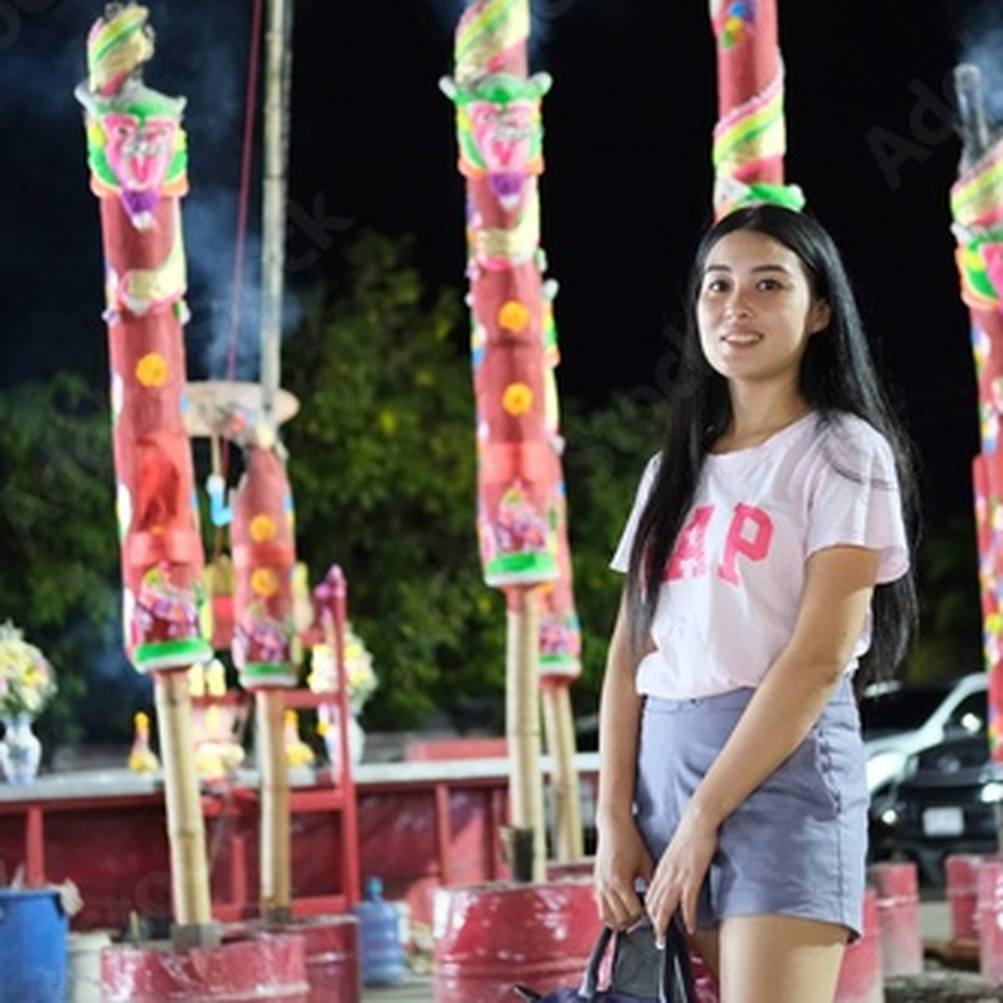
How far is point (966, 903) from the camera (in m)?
9.50
